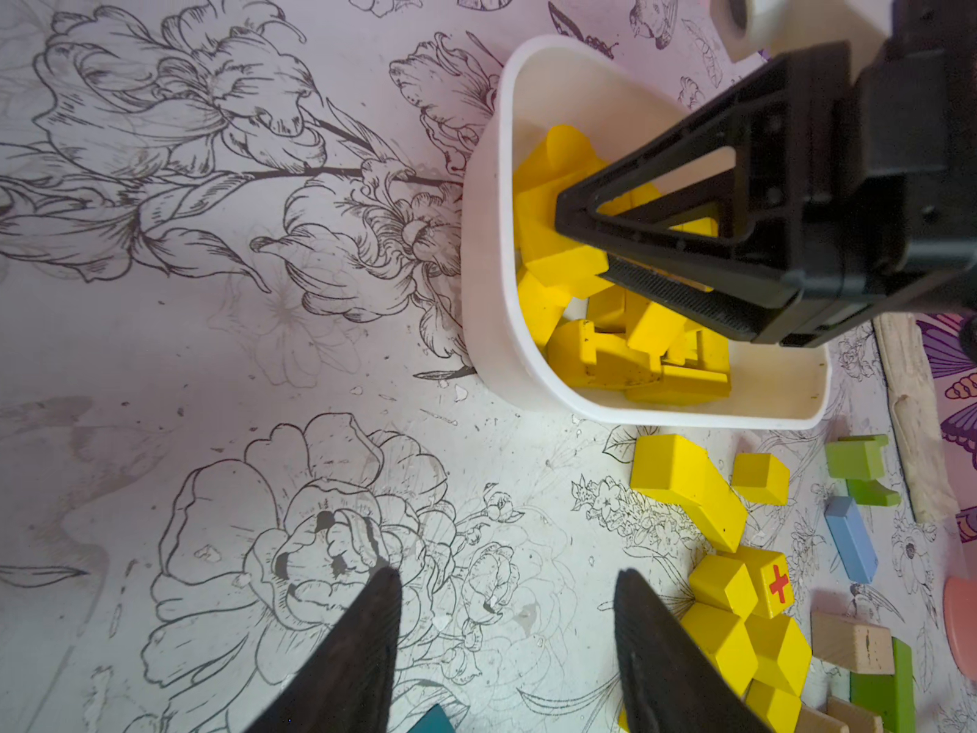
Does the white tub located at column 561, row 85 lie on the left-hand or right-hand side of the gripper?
right

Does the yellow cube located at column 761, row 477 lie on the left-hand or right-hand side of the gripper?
right

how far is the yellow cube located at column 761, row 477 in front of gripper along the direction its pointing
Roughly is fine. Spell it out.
fifteen centimetres

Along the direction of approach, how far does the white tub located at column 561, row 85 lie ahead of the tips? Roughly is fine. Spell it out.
seventeen centimetres

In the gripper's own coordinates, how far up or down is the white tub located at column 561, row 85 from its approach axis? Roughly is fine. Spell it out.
up: eleven centimetres

